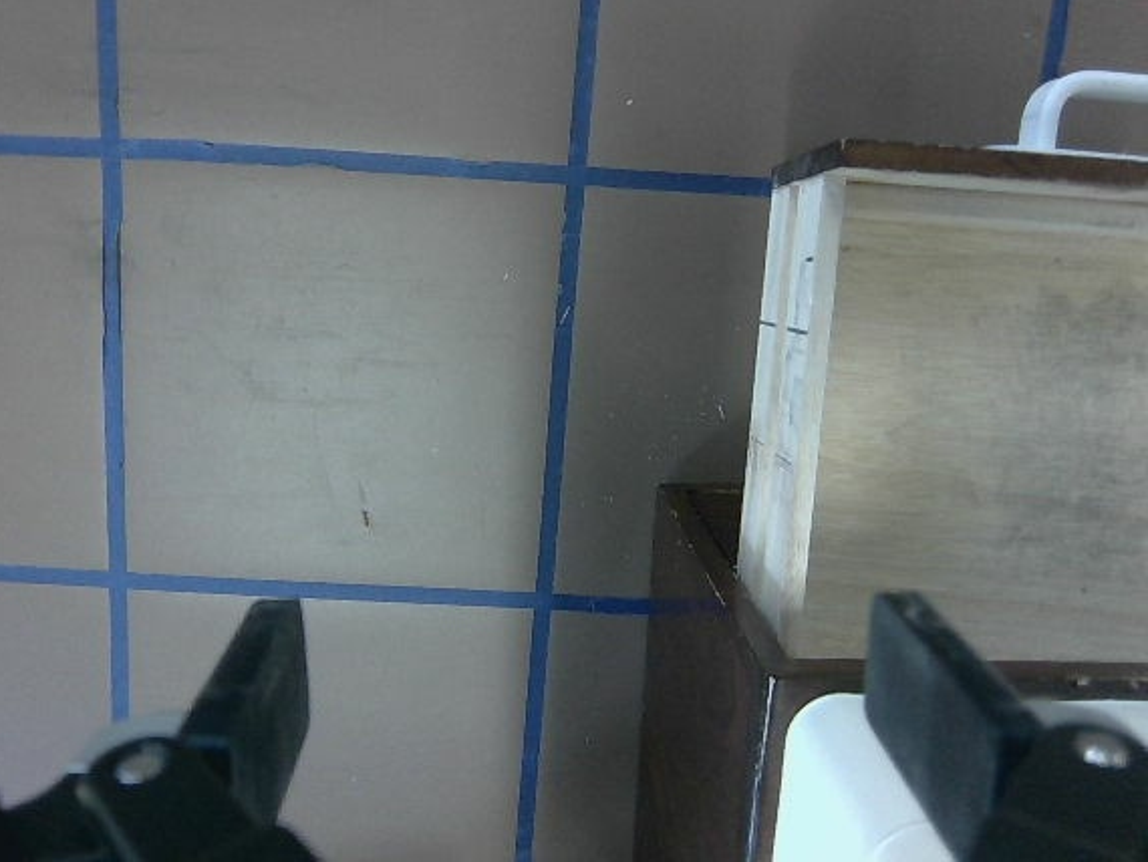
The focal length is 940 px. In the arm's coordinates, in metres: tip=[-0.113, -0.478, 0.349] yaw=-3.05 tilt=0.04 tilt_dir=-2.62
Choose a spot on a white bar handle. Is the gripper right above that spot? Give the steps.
White bar handle: pixel (1100, 85)
Where the gripper would land: (531, 326)
Error right in the picture ≈ 0.204 m
Error up in the picture ≈ 0.104 m
Picture right, in the arm's axes = (cos(yaw), sin(yaw)) = (cos(-3.05), sin(-3.05)) = (-0.996, -0.091)
Picture up, in the arm's axes = (-sin(yaw), cos(yaw)) = (0.091, -0.996)
Move = error right · picture right + error up · picture up = 0.204 · (-0.996, -0.091) + 0.104 · (0.091, -0.996) = (-0.194, -0.122) m
Goal = tip + move = (-0.113, -0.478) + (-0.194, -0.122) = (-0.307, -0.600) m
Distance to move = √((-0.194)² + (-0.122)²) = 0.229 m
Lined up (within 0.02 m)? 0.229 ≥ 0.02, so no
